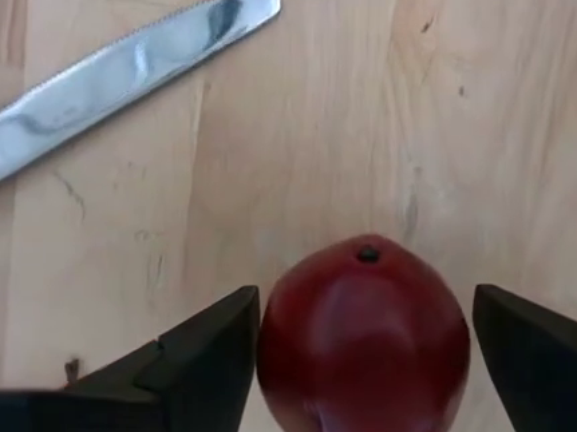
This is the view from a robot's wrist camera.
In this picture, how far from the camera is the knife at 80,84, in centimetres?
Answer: It's roughly 11.8 centimetres from the lens.
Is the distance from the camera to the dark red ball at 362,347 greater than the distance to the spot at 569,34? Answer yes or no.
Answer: No
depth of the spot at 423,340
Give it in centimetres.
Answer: Estimated at 8.2 centimetres.
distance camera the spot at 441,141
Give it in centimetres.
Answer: Around 11.5 centimetres.
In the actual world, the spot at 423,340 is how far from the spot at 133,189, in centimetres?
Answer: roughly 8.4 centimetres
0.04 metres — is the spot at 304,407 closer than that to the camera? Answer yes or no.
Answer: No
